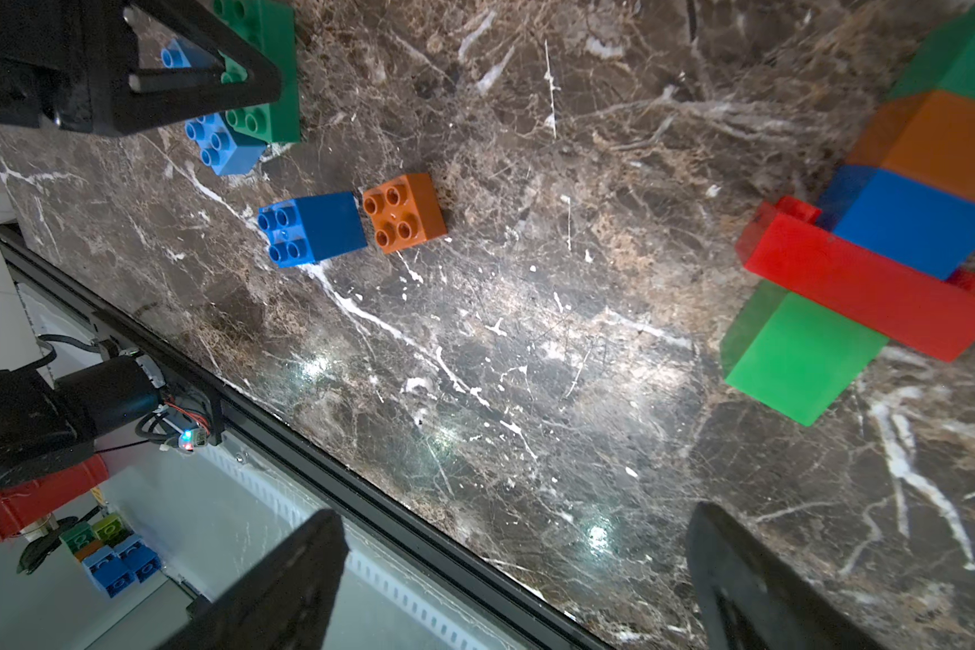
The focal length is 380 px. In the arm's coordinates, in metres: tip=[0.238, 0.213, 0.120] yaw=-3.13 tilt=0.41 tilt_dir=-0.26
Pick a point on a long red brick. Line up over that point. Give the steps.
Long red brick: pixel (865, 287)
Going straight down, the gripper lands at: (607, 344)
Gap right in the image ≈ 0.083 m
Gap up in the image ≈ 0.047 m
Image right, in the arm's axes = (cos(yaw), sin(yaw)) = (cos(-3.13), sin(-3.13)) = (-1.000, -0.012)
Image up, in the arm's axes = (-sin(yaw), cos(yaw)) = (0.012, -1.000)
Move = gap right × image right + gap up × image up = 0.083 × (-1.000, -0.012) + 0.047 × (0.012, -1.000) = (-0.082, -0.048) m
New position = tip + move = (0.238, 0.213) + (-0.082, -0.048) = (0.156, 0.165) m
Length of the move = √((-0.082)² + (-0.048)²) = 0.095 m
Lined up to begin with (within 0.02 m)? 0.095 ≥ 0.02, so no
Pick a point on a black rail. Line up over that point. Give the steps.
Black rail: pixel (355, 501)
Going straight down, the gripper lands at: (607, 344)
Gap right in the image ≈ -0.212 m
Gap up in the image ≈ -0.187 m
Image right, in the arm's axes = (cos(yaw), sin(yaw)) = (cos(-3.13), sin(-3.13)) = (-1.000, -0.012)
Image up, in the arm's axes = (-sin(yaw), cos(yaw)) = (0.012, -1.000)
Move = gap right × image right + gap up × image up = -0.212 × (-1.000, -0.012) + (-0.187) × (0.012, -1.000) = (0.210, 0.190) m
New position = tip + move = (0.238, 0.213) + (0.210, 0.190) = (0.448, 0.403) m
Length of the move = √(0.210² + 0.190²) = 0.283 m
Lined up to begin with (within 0.02 m)? 0.283 ≥ 0.02, so no
